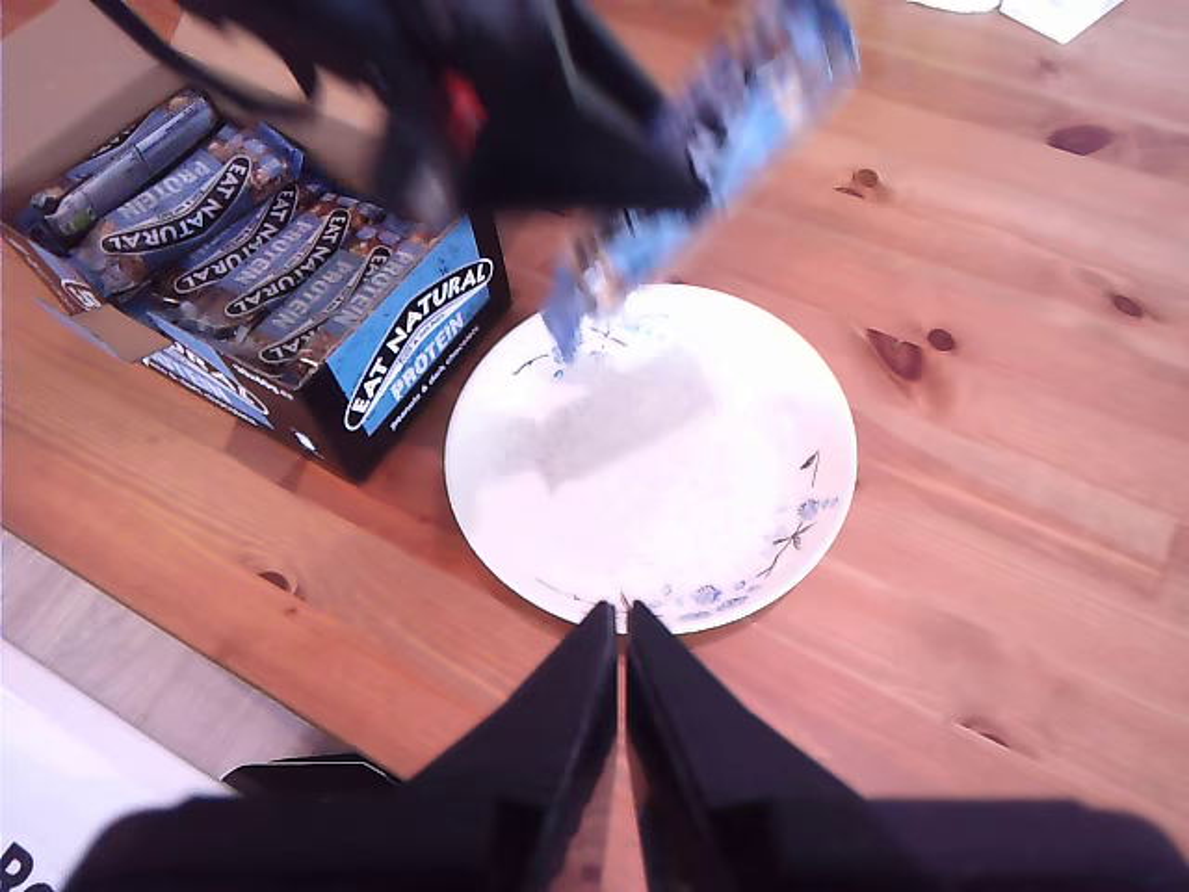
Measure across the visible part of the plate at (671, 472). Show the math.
Physical size ≈ 19.1 cm
Edge pixels: (455, 515), (849, 412)
Apparent size = √((849 - 455)² + (515 - 412)²) = 407 px
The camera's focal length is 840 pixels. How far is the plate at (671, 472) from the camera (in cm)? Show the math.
Depth = focal length · physical size / apparent size = 840 · 19.1 / 407 = 39.4 cm
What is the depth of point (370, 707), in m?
0.376
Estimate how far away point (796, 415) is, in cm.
41.9
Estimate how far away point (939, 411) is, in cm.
43.7
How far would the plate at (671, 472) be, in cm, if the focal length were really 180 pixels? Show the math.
Depth = focal length · physical size / apparent size = 180 · 19.1 / 407 = 8.4 cm
